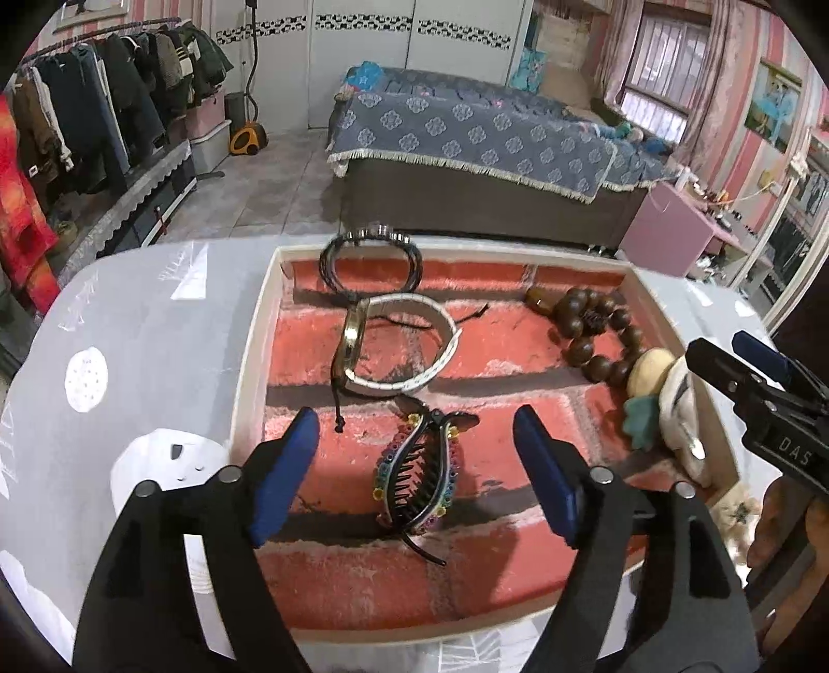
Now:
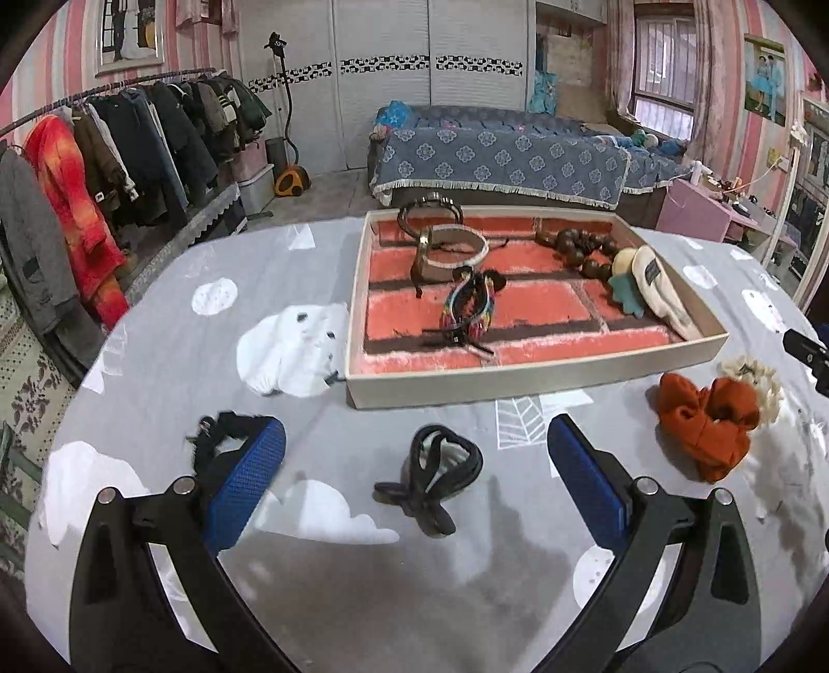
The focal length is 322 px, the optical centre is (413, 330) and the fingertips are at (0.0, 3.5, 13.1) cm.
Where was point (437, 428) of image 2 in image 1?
out of view
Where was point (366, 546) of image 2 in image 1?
out of view
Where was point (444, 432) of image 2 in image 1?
out of view
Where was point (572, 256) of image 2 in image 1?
[577, 348]
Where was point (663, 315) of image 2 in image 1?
[676, 448]
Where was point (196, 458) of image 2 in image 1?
out of view
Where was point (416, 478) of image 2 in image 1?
out of view
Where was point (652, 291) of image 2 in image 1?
[673, 422]
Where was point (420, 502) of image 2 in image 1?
out of view
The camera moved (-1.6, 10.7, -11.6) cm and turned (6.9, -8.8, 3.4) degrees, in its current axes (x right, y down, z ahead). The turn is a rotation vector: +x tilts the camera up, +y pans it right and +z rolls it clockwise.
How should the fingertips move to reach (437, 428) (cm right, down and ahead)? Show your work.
Match in image 1: out of view, so can't triangulate
Depth ≈ 14.8 cm
Right of the camera ≈ 1.1 cm
Down from the camera ≈ 4.7 cm
Offset = (right, down, depth) − fingertips = (1.1, 4.7, 14.8) − (0.0, 3.5, 13.1) = (1.1, 1.2, 1.7) cm
Between the fingers? maybe
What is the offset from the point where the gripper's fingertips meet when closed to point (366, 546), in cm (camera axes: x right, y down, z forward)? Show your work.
Match in image 1: out of view, so can't triangulate
Depth ≈ 13.8 cm
Right of the camera ≈ -2.5 cm
Down from the camera ≈ 11.3 cm
Offset = (right, down, depth) − fingertips = (-2.5, 11.3, 13.8) − (0.0, 3.5, 13.1) = (-2.5, 7.8, 0.7) cm
Between the fingers? no
